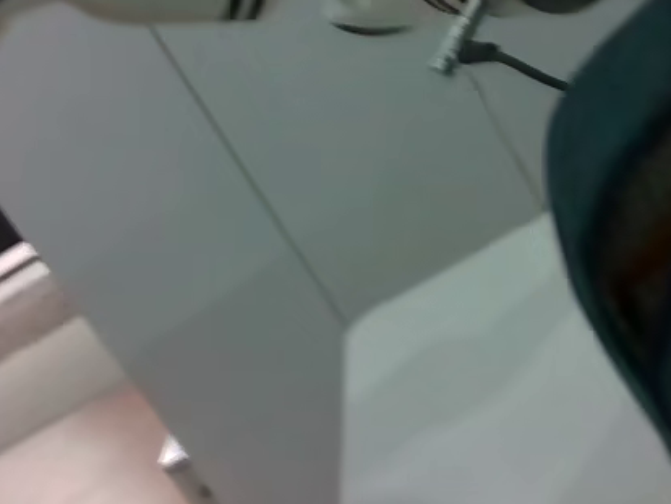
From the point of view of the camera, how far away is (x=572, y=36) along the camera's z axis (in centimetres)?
133.2

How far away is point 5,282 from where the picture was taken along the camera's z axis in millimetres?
4883

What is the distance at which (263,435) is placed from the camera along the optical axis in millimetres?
1642

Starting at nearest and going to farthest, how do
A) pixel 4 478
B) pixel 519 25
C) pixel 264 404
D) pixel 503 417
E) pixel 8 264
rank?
pixel 503 417 < pixel 519 25 < pixel 264 404 < pixel 4 478 < pixel 8 264

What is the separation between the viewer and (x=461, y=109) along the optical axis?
54.65 inches

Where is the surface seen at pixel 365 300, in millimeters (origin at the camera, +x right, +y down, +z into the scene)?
(47, 76, 1523)

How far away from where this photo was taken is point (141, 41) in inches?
54.70

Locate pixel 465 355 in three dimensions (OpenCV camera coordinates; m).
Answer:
(0.079, 0.063, 0.595)

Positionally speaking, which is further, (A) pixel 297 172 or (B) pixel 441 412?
(A) pixel 297 172

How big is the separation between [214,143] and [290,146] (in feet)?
0.36

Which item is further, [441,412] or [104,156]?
[104,156]

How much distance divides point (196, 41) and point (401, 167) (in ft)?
1.11

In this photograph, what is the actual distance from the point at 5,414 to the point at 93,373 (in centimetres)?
42.6

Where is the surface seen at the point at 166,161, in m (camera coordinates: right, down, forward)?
(-0.247, -0.133, 1.456)

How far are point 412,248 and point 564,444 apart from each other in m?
1.03

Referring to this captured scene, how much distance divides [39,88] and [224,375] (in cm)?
52.3

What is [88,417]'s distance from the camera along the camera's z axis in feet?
11.65

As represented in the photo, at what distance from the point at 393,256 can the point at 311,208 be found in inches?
5.69

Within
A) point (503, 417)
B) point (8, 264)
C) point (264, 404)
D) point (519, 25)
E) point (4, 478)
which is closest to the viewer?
point (503, 417)

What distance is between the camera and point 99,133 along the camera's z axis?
1.45 m

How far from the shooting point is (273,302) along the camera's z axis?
5.043 ft

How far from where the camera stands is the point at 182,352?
158.7 cm

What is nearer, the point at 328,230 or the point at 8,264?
the point at 328,230
